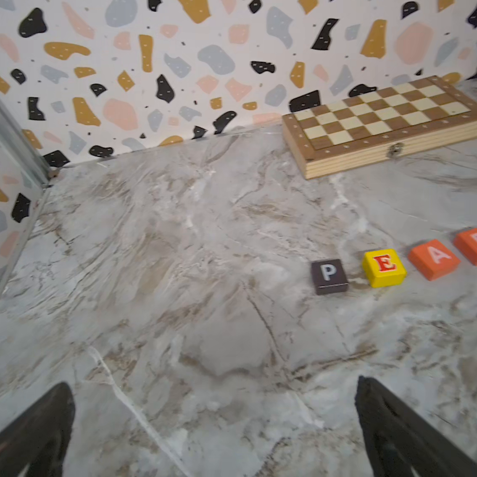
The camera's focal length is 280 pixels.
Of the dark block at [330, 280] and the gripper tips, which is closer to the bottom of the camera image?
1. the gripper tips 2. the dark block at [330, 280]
1
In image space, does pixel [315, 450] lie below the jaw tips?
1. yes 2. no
1
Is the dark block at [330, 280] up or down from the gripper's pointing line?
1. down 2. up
1
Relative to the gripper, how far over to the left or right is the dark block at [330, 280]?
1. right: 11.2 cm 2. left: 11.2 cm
1
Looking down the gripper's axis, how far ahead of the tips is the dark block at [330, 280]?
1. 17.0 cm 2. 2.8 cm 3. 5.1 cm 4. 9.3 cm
1
